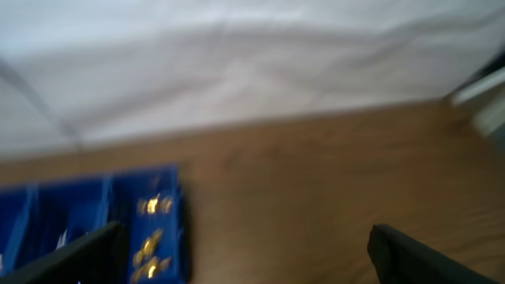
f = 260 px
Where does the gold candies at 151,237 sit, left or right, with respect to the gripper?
left

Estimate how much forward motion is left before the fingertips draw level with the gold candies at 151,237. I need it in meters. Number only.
0.203

